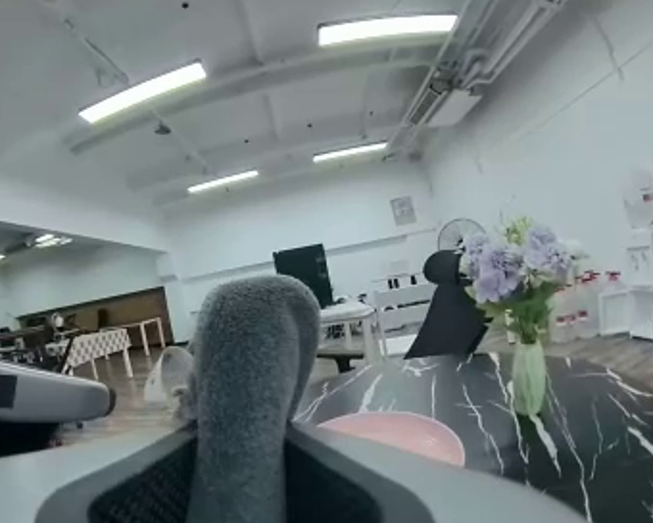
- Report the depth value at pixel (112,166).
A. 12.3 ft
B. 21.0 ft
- A.
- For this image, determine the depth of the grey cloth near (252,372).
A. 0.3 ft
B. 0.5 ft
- A.
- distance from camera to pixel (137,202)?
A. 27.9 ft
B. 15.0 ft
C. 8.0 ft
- B.
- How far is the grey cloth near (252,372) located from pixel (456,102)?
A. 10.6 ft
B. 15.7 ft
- B.
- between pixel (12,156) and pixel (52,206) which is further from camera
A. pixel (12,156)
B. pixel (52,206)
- B.
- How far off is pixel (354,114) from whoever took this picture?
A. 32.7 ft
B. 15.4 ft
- B.
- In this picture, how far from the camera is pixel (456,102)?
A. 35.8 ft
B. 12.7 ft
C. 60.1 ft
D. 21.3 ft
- B.
